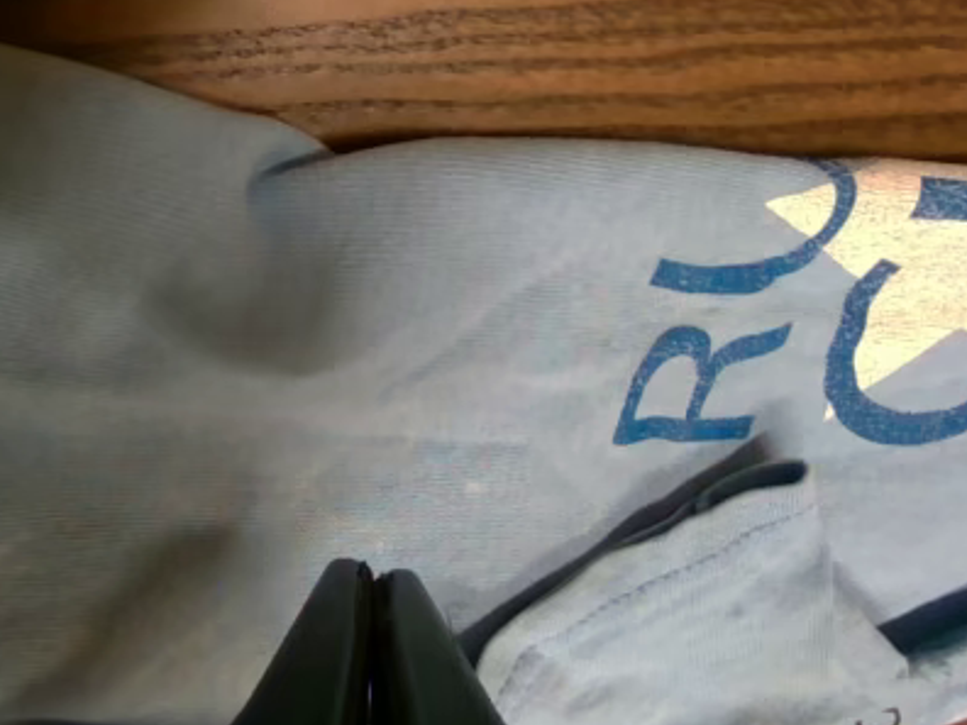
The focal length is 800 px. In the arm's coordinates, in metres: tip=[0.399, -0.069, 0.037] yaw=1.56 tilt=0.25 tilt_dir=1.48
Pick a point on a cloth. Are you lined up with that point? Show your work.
Cloth: pixel (67, 355)
Going straight down, the gripper lands at: (306, 409)
Offset right in the picture ≈ -0.035 m
Offset up in the picture ≈ 0.015 m
Picture right, in the arm's axes = (cos(yaw), sin(yaw)) = (cos(1.56), sin(1.56)) = (0.011, 1.000)
Picture up, in the arm's axes = (-sin(yaw), cos(yaw)) = (-1.000, 0.011)
Move = offset right · picture right + offset up · picture up = -0.035 · (0.011, 1.000) + 0.015 · (-1.000, 0.011) = (-0.015, -0.035) m
Goal = tip + move = (0.399, -0.069) + (-0.015, -0.035) = (0.384, -0.104) m
Length of the move = √((-0.015)² + (-0.035)²) = 0.038 m
Lined up (within 0.02 m)? 0.038 ≥ 0.02, so no
